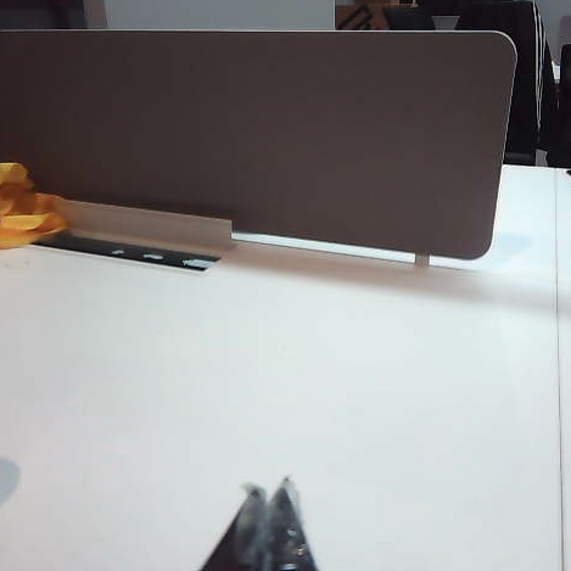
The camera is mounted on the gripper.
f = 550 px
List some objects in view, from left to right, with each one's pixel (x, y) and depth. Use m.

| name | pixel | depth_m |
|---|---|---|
| black office chair | [397, 17] | 1.839 |
| black office chair | [532, 115] | 2.582 |

